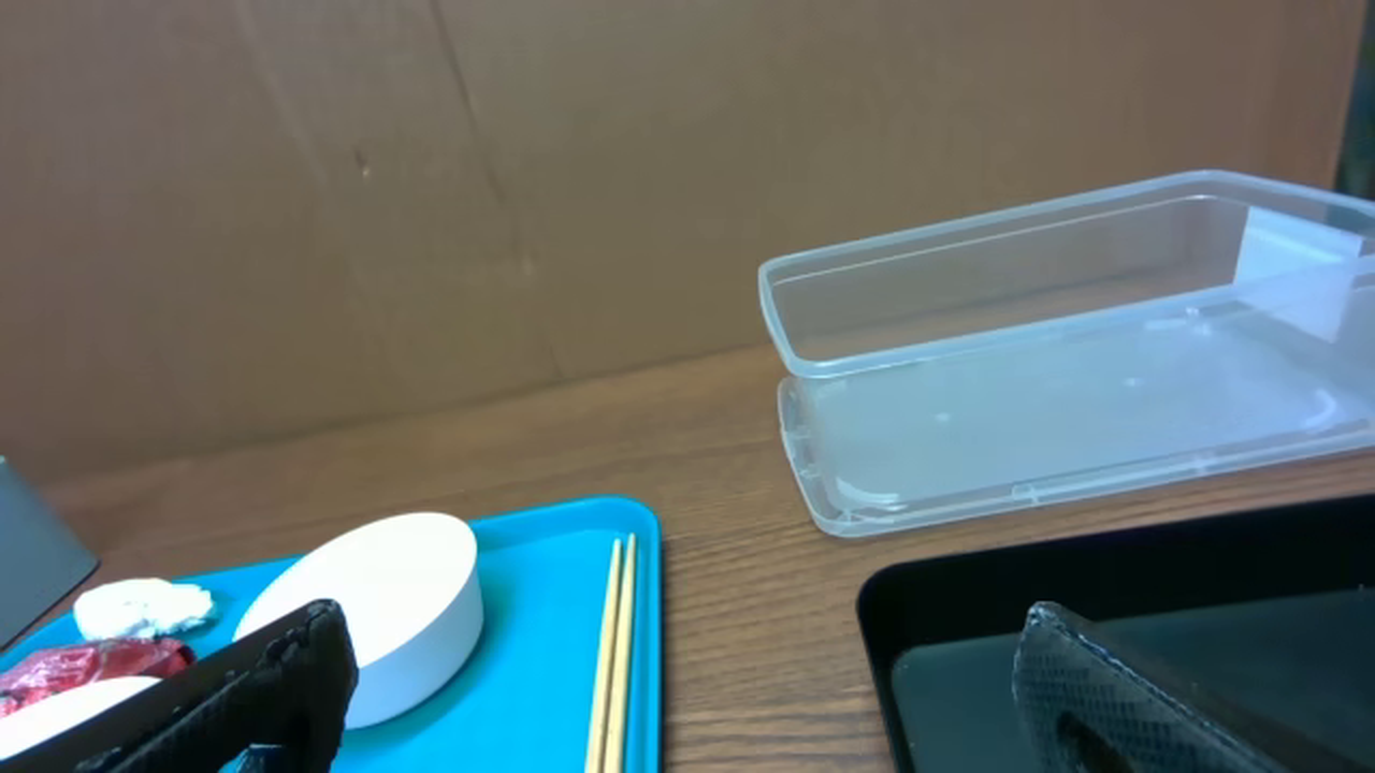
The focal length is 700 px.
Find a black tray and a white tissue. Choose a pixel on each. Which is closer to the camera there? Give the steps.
Black tray: at (1281, 561), depth ~ 28.2 cm
White tissue: at (151, 608), depth ~ 41.7 cm
Compare the depths: 28.2 < 41.7
Closer to the camera: black tray
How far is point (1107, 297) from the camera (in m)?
0.506
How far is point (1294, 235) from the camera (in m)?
0.416
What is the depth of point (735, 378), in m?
0.588
